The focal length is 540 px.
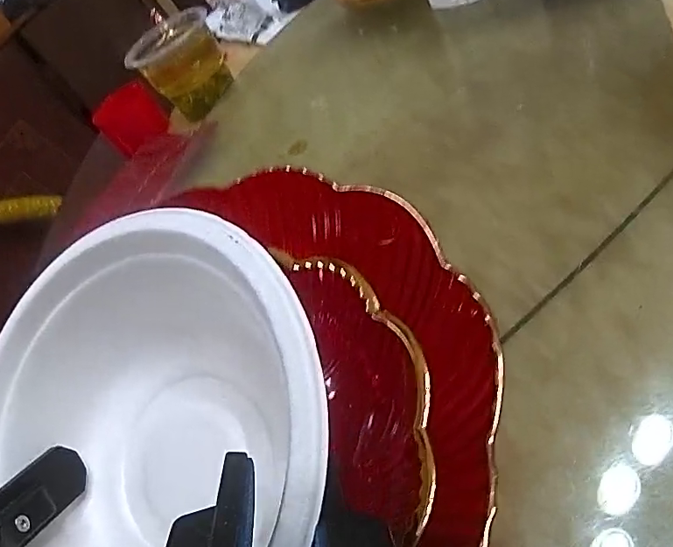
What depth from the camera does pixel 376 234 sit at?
155 millimetres

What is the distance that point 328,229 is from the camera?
16.7 cm

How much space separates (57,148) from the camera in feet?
3.442

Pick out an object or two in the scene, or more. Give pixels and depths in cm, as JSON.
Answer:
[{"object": "white foam bowl", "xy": [151, 403], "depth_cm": 16.6}]

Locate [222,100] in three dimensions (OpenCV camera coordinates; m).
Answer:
(-0.086, -0.139, 0.406)

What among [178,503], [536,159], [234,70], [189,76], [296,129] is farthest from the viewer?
[234,70]

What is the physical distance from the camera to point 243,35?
47.2 cm

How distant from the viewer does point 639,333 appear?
181 mm

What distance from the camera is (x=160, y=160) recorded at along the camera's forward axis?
0.367 m

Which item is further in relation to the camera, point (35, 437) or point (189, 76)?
point (189, 76)

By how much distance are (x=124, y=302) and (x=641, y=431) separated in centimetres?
17.8

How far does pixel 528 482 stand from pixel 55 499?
6.10 inches

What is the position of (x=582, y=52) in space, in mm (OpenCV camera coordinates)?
(152, -138, 286)

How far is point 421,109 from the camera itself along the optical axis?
30.5cm

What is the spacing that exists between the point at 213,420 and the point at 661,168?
225 mm

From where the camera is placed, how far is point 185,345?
0.526 feet

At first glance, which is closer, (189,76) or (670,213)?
(670,213)

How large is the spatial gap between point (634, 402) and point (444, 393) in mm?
96
